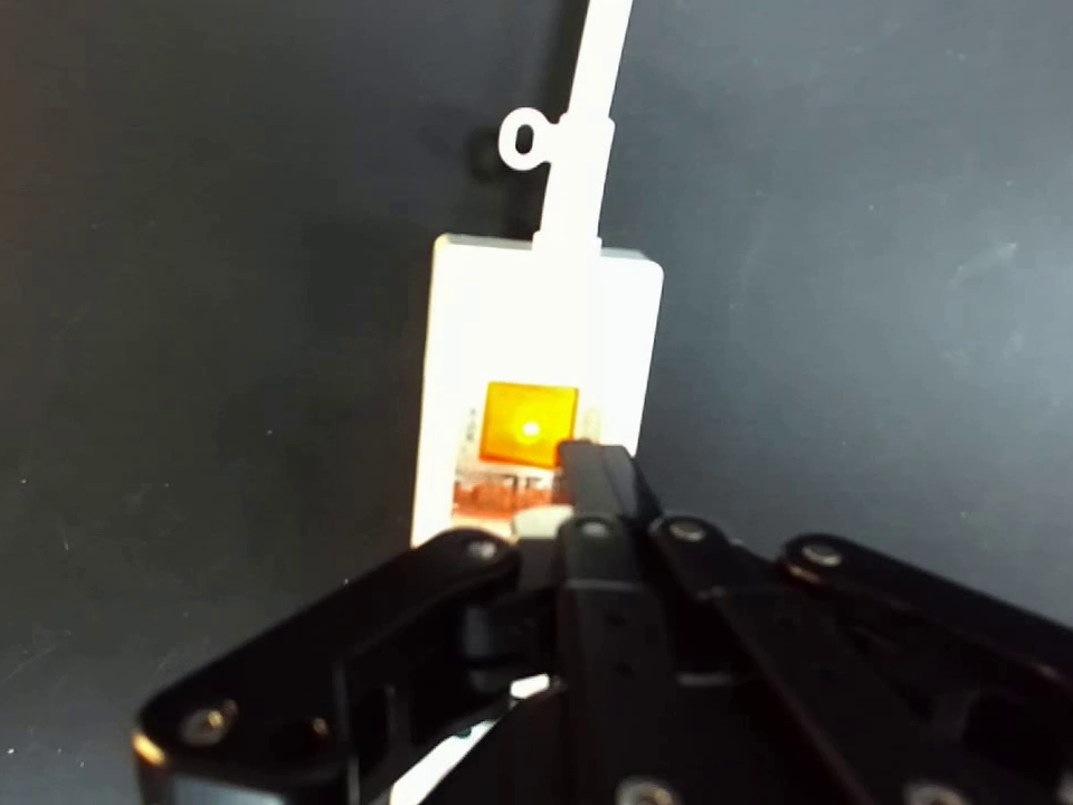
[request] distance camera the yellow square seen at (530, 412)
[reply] approx. 185 mm
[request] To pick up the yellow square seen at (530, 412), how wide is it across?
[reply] approx. 21 mm
